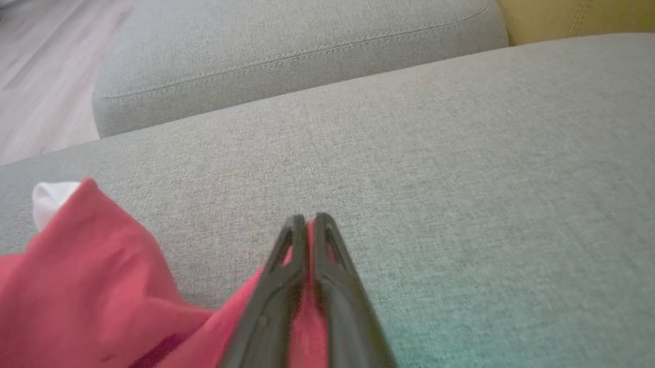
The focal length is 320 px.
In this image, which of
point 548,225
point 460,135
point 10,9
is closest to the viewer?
point 548,225

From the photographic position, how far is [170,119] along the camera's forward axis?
0.386 metres

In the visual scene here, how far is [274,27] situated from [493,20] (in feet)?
0.858

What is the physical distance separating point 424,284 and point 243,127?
0.173 meters

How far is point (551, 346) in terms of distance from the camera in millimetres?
117

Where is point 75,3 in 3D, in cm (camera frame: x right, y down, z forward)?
(-155.0, -111.7, 186.4)

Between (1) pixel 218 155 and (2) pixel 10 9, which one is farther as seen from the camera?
(2) pixel 10 9

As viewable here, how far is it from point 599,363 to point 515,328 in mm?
28

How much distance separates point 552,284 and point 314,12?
1.219 ft

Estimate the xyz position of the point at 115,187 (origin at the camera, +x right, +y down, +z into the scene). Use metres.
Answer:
(-0.144, 0.002, 0.208)

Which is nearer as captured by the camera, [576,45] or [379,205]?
[379,205]

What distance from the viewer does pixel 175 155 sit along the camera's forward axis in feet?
0.746

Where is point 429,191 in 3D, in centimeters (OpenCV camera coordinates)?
(5.2, 0.4, 16.9)

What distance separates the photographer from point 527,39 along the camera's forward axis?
416 millimetres

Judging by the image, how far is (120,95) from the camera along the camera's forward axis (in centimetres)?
38.1

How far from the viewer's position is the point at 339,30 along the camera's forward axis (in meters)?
0.376

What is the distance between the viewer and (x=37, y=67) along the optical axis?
4.389ft

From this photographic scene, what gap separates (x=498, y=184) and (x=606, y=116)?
0.091m

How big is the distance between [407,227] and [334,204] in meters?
0.039

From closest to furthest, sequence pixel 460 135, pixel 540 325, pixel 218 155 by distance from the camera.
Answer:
pixel 540 325, pixel 460 135, pixel 218 155

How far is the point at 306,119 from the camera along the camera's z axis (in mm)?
235

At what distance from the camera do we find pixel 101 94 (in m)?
0.391
